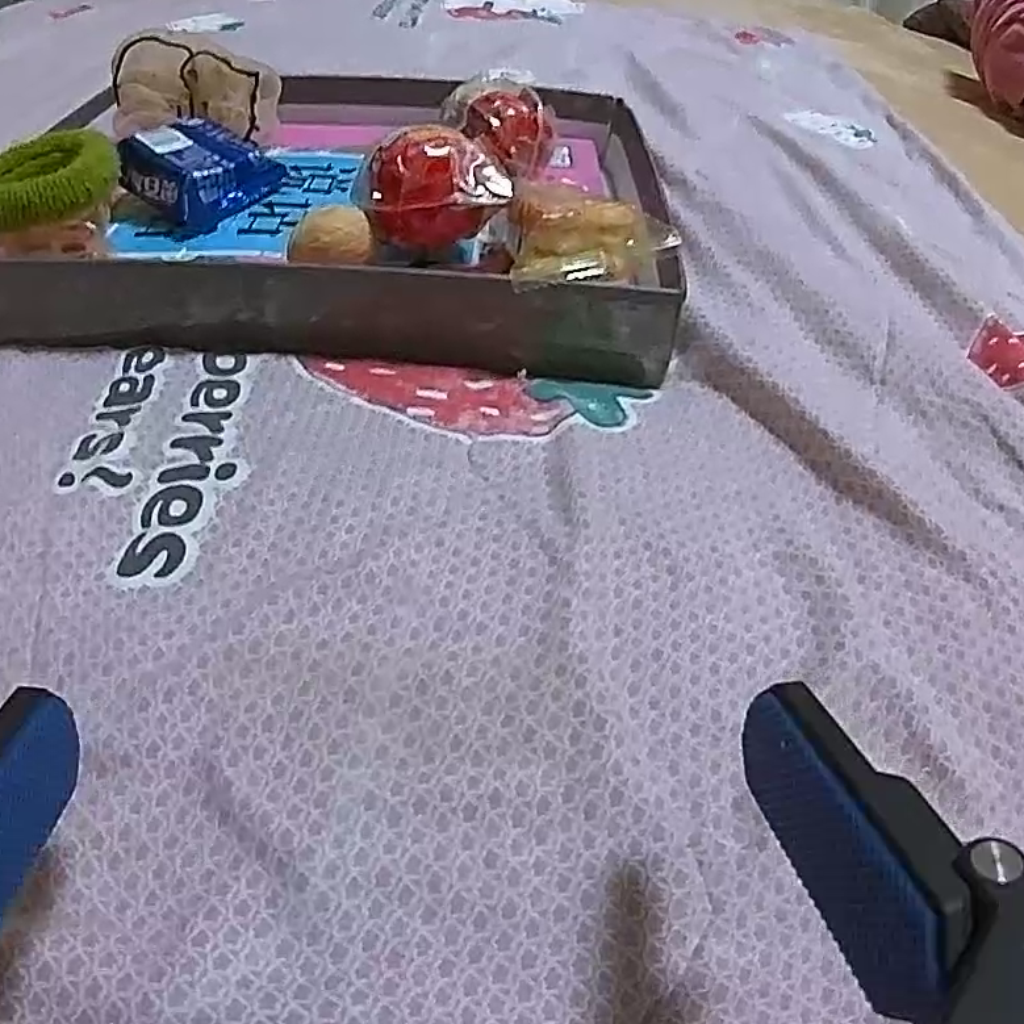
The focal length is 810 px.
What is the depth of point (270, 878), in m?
0.126
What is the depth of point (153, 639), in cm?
16.7
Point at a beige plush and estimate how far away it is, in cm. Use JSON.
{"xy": [195, 75], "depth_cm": 38.7}
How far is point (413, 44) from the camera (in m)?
0.560
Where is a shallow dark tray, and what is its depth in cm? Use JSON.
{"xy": [280, 316], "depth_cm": 26.6}
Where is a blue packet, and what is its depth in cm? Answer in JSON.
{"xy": [197, 171], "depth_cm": 32.9}
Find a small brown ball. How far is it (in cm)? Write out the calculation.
Location: (333, 234)
Edges: (292, 235), (372, 235)
Size in pixels = 372 - 292 = 80 px
Actual size: about 2.9 cm
Depth = focal length * actual size / size in pixels = 810 * 2.9 / 80 = 29.4 cm
